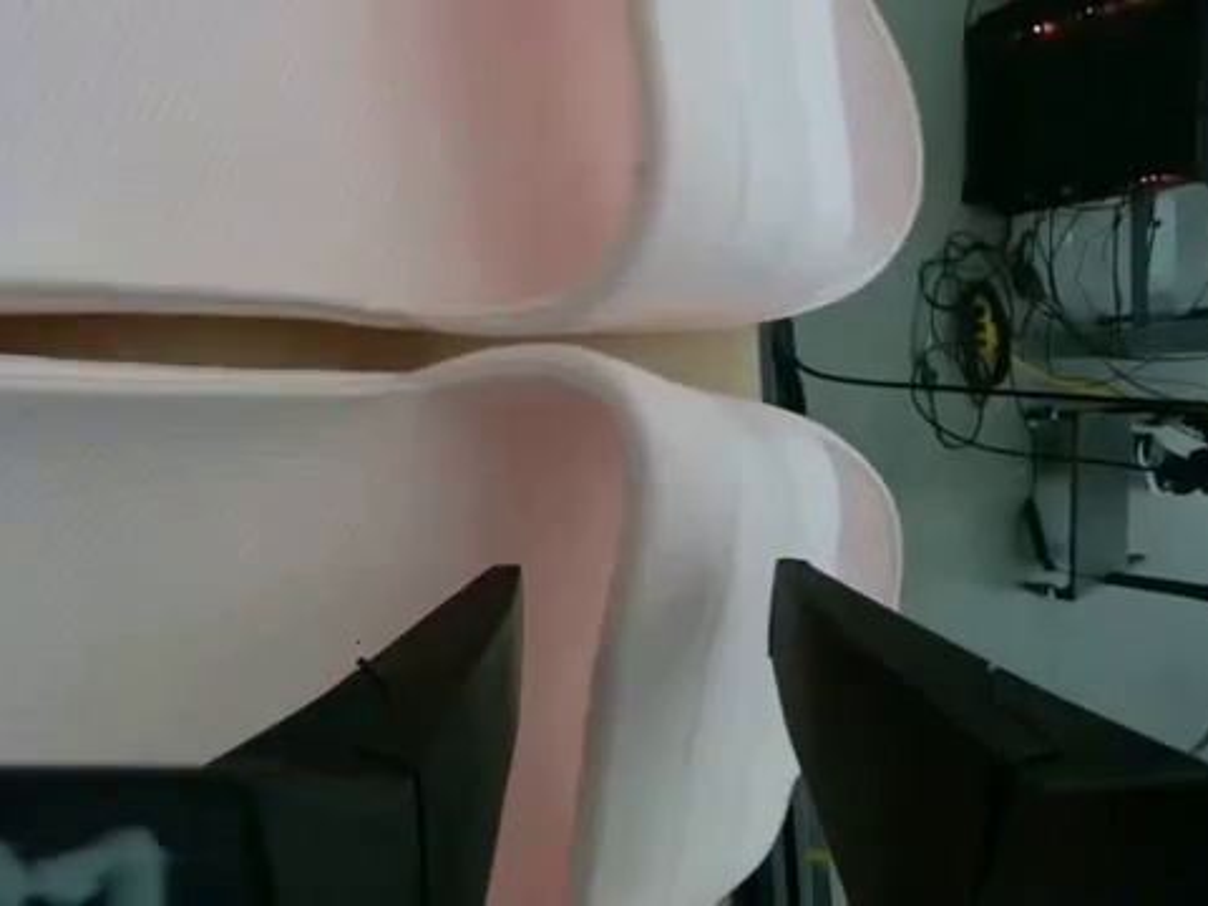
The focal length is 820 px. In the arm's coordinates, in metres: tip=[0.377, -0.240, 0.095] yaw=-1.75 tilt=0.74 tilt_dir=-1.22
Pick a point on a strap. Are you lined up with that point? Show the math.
Strap: at (726, 504)
Spot straight below the gripper: (643, 596)
Gap right in the picture ≈ 0.013 m
Gap up in the picture ≈ 0.012 m
Picture right, in the arm's axes = (cos(yaw), sin(yaw)) = (cos(-1.75), sin(-1.75)) = (-0.178, -0.984)
Picture up, in the arm's axes = (-sin(yaw), cos(yaw)) = (0.984, -0.178)
Move = gap right × picture right + gap up × picture up = 0.013 × (-0.178, -0.984) + 0.012 × (0.984, -0.178) = (0.009, -0.015) m
Target = tip + move = (0.377, -0.240) + (0.009, -0.015) = (0.386, -0.255) m
Distance to move = √(0.009² + (-0.015)²) = 0.017 m
Lined up (within 0.02 m)? 0.017 < 0.02, so yes
